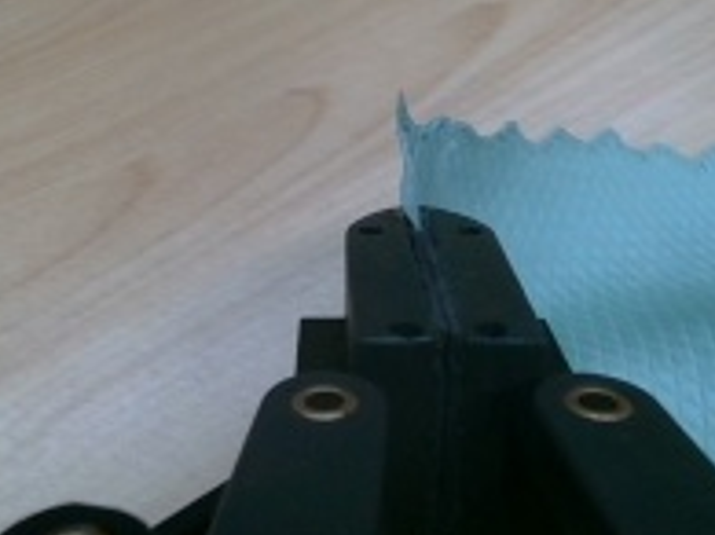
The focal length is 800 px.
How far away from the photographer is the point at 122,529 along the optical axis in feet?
0.205

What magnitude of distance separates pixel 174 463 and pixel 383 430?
0.086 metres

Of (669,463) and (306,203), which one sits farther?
(306,203)

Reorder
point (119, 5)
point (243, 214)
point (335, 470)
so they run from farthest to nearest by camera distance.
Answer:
point (119, 5), point (243, 214), point (335, 470)

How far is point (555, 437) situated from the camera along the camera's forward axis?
70 mm

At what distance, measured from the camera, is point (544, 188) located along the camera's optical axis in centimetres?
16.7

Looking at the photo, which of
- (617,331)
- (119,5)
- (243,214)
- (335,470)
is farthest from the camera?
(119,5)

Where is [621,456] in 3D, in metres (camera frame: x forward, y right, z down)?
(0.068, 0.022, 0.016)

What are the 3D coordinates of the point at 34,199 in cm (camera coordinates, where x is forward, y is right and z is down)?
(17.2, -7.1, -1.5)

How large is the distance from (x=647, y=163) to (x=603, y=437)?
113mm

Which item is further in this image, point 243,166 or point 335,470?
point 243,166

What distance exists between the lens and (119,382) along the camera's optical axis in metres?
0.153

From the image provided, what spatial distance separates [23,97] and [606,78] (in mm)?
135

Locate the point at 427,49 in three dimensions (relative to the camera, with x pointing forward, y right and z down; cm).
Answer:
(18.6, 1.6, -5.1)

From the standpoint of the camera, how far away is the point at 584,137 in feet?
0.570

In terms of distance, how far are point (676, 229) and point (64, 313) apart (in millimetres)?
124

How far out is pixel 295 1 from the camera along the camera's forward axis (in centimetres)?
19.4

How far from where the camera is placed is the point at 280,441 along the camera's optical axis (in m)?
0.069

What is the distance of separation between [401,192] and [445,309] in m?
0.079

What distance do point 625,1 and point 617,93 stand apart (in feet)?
0.091

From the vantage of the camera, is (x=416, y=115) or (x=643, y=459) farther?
(x=416, y=115)

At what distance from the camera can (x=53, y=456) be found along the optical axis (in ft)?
0.485

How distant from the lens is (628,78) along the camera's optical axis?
0.591ft
